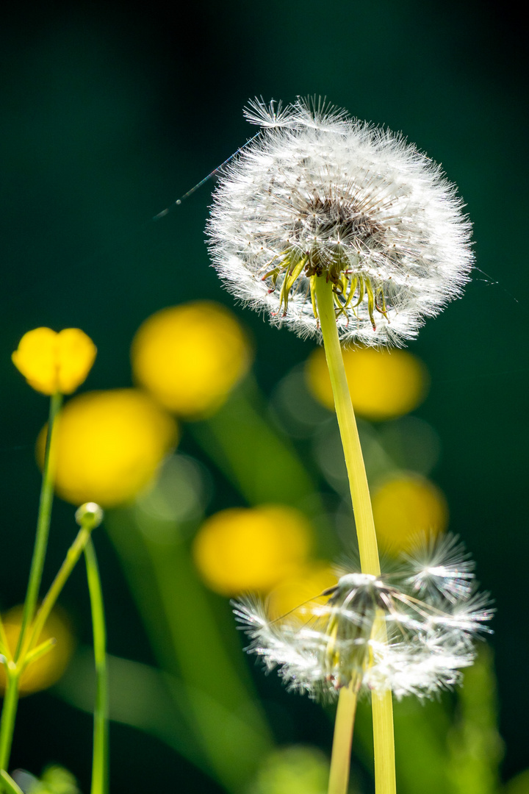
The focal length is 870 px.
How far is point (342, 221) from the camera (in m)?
0.166
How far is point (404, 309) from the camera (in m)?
0.182
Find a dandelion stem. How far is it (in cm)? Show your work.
Pixel: (348, 431)
Endpoints: (319, 276), (375, 574)
Size in the image = √((375 - 319)² + (574 - 276)²) = 303 px
Actual size ≈ 5.0 cm
Distance = focal length × actual size / size in the image = 870 × 5.0 / 303 = 14.4 cm
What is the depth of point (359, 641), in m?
0.136
